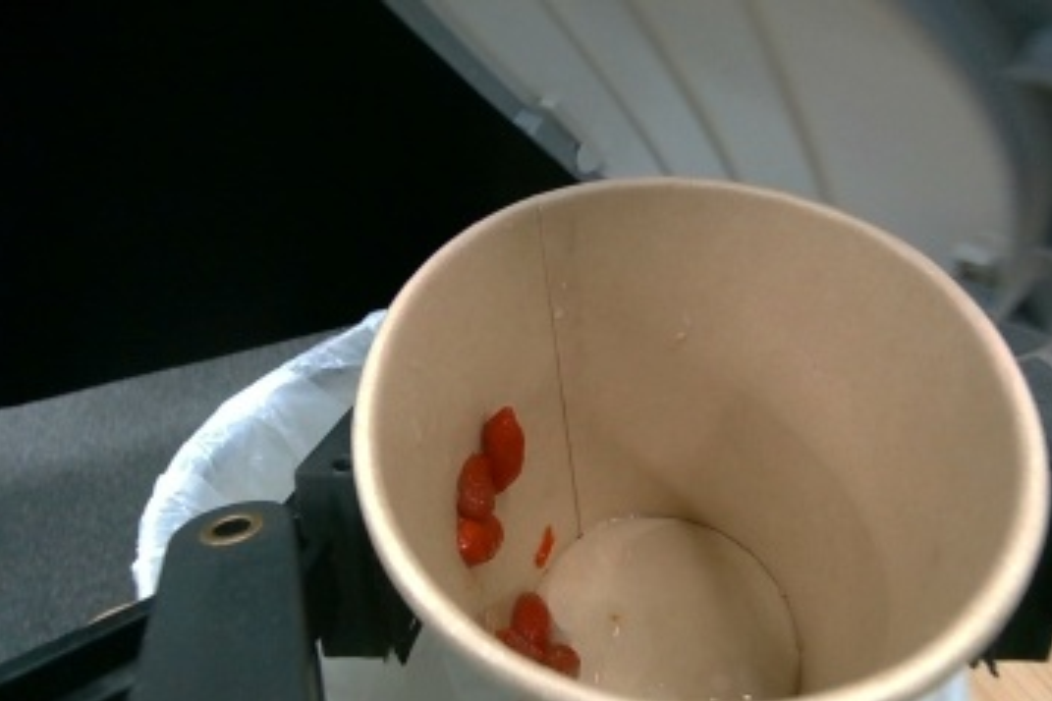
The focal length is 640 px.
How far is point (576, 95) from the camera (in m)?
0.203
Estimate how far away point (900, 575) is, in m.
0.087
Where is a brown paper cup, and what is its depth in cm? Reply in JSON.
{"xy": [749, 366], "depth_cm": 12.4}
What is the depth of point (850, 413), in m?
0.103
